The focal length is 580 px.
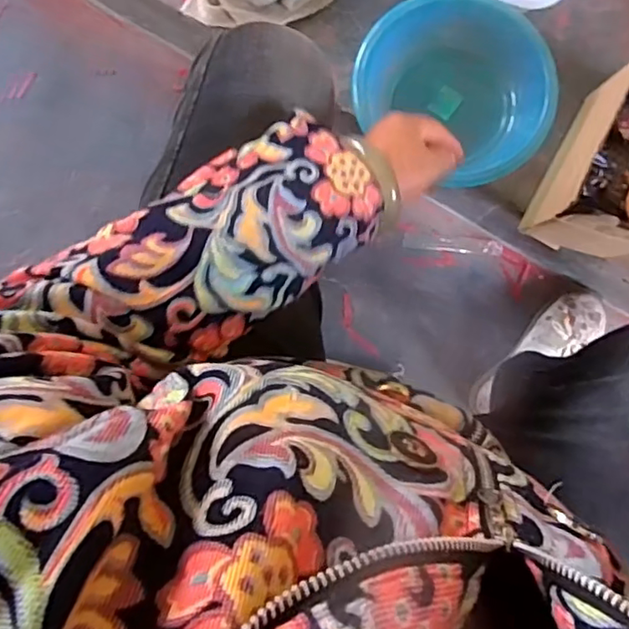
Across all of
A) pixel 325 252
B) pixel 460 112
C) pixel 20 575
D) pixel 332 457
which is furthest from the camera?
pixel 460 112

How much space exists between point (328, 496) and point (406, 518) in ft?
0.102

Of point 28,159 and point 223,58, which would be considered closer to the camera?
point 223,58

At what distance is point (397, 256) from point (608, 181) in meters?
0.357

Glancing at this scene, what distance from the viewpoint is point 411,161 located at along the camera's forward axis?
15.81 inches

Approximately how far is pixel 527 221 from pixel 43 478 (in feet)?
1.926

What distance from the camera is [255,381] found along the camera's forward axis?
0.893ft

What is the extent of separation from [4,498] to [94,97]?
891 millimetres

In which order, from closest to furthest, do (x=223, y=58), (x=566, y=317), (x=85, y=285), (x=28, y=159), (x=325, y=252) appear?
(x=85, y=285) → (x=325, y=252) → (x=223, y=58) → (x=566, y=317) → (x=28, y=159)

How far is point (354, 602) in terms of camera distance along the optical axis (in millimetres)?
165

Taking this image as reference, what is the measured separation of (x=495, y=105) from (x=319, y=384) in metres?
0.523

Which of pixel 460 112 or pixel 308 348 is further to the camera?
pixel 460 112

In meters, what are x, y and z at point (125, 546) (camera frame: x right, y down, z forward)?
(-0.058, 0.070, 0.204)

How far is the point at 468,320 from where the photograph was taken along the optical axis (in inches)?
34.64

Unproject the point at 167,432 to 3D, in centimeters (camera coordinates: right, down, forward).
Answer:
(-5.2, 4.0, 22.5)

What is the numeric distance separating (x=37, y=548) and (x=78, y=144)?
35.10 inches

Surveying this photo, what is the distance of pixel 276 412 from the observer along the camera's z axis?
0.841 feet

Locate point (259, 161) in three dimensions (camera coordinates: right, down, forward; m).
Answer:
(-0.036, -0.105, 0.385)

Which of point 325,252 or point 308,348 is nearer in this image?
point 325,252

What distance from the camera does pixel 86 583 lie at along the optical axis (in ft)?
0.597

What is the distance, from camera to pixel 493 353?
87.7 centimetres

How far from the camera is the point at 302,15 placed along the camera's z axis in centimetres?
68.9

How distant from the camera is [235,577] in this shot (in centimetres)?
18.9
